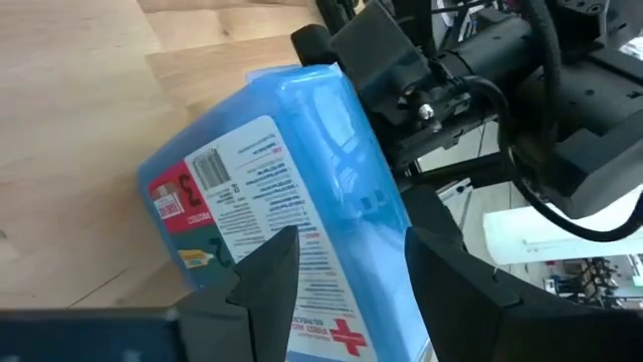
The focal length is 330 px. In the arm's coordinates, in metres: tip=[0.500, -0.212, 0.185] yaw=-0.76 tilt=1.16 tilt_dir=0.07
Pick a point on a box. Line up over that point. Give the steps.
Box: pixel (300, 201)
Going straight down, the gripper lands at: (87, 278)
Offset right in the image ≈ 0.001 m
Offset up in the image ≈ 0.019 m
Image right, in the arm's axes = (cos(yaw), sin(yaw)) = (cos(-0.76), sin(-0.76)) = (0.725, -0.689)
Image up, in the arm's axes = (-sin(yaw), cos(yaw)) = (0.689, 0.725)
Move = offset right × image right + offset up × image up = 0.001 × (0.725, -0.689) + 0.019 × (0.689, 0.725) = (0.014, 0.013) m
Target = tip + move = (0.500, -0.212) + (0.014, 0.013) = (0.514, -0.199) m
Distance to move = √(0.014² + 0.013²) = 0.019 m
Lined up before the move (within 0.02 m)? 0.019 < 0.02, so yes
